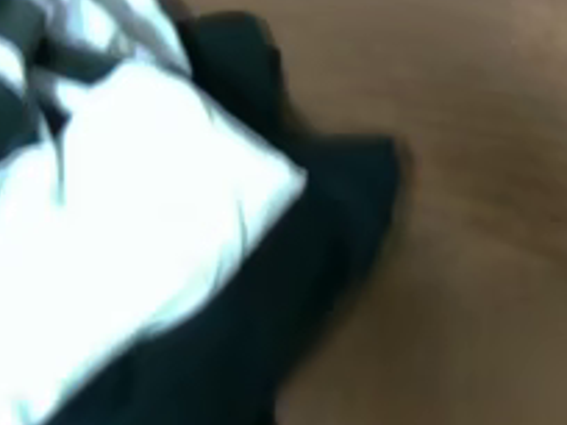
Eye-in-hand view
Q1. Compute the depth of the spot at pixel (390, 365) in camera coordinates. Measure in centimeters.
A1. approximately 37.1 cm

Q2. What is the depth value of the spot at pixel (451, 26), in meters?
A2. approximately 0.439 m

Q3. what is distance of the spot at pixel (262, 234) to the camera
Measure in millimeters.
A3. approximately 288 mm

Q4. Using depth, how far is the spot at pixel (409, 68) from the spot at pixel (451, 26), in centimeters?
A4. approximately 3.2 cm

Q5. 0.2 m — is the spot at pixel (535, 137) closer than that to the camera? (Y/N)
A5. N

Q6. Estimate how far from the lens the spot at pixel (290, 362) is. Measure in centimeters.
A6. approximately 31.9 cm

